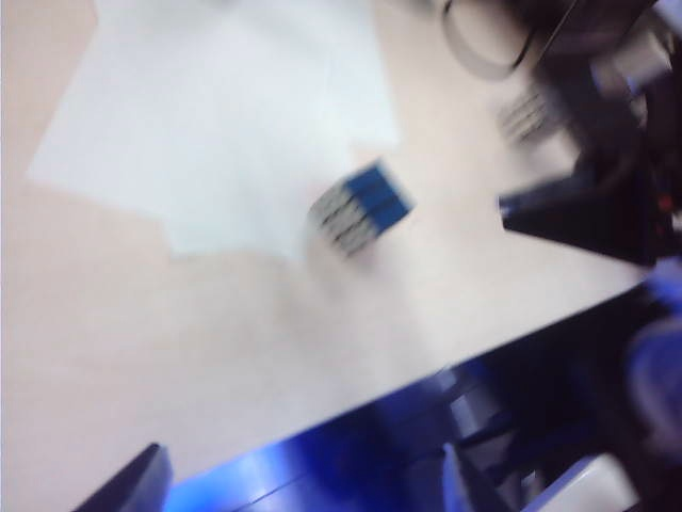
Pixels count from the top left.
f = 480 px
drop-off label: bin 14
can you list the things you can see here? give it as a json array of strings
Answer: ["light tabletop", "white paper", "small block with a blue side", "dark object on the right", "gripper tips"]
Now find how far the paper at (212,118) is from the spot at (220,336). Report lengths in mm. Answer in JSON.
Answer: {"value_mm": 197}
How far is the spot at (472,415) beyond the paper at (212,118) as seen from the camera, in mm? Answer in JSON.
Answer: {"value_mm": 969}
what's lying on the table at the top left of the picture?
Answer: white sheets of paper
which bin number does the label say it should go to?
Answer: bin 14
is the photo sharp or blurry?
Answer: it's quite blurry all over.
